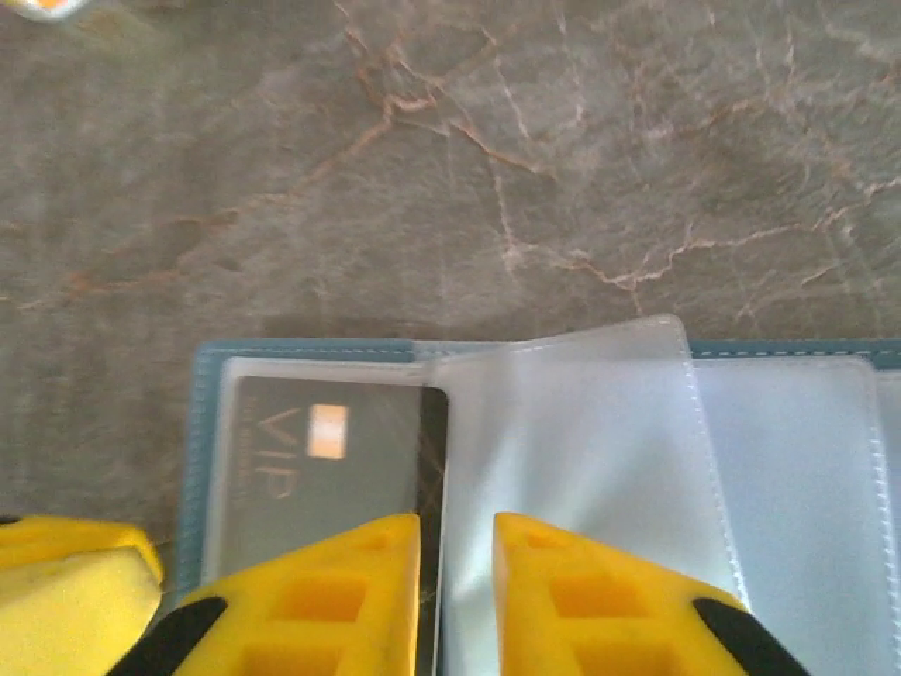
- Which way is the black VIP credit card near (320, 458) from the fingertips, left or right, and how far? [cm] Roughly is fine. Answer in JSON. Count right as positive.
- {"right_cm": -3}
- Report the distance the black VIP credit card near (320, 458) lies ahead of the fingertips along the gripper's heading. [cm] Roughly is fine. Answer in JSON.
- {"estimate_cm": 3}
